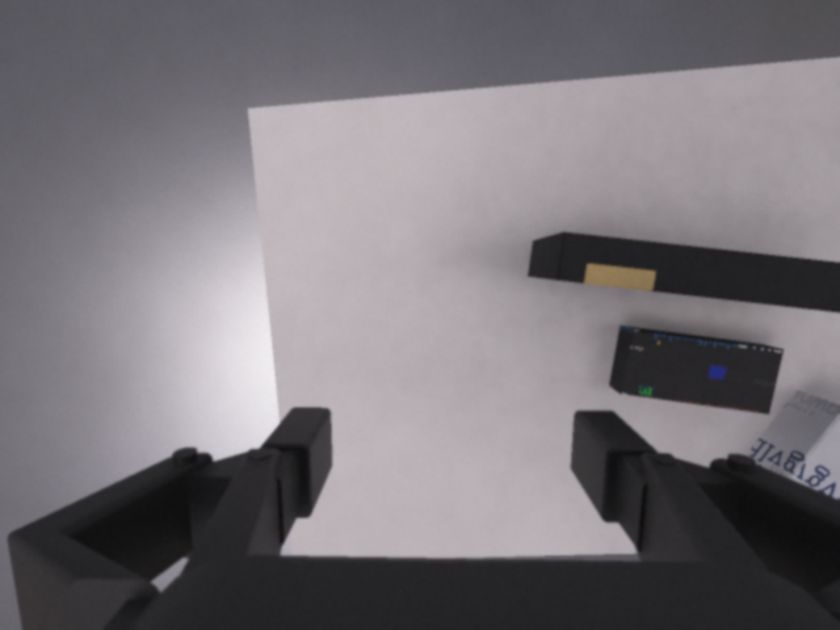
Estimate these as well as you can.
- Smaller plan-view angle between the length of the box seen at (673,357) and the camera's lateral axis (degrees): 7
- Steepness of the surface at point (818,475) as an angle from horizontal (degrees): 0
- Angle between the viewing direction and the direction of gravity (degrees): 7
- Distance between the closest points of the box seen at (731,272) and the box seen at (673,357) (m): 0.017
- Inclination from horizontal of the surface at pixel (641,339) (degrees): 2
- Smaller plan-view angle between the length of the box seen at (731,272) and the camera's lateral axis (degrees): 7
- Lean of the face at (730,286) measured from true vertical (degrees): 90
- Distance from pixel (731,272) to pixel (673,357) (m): 0.054
